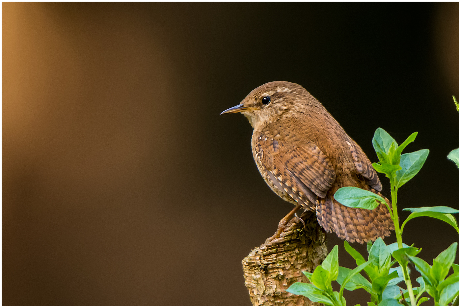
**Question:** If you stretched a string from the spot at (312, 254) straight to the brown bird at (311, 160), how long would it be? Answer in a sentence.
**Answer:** The segment joining the spot at (312, 254) and the brown bird at (311, 160) has a length of 40 mm.

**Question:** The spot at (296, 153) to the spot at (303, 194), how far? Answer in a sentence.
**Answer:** A straight line from the spot at (296, 153) to the spot at (303, 194) would be 20 mm long.

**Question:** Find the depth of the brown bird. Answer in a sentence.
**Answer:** From the viewpoint of this photo, the brown bird is 246 mm away.

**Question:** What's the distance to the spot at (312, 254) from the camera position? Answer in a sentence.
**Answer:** Relative to the camera, the spot at (312, 254) sits at a depth of 230 mm.

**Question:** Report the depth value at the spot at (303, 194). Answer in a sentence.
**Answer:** The photo places the spot at (303, 194) at a depth of 245 mm.

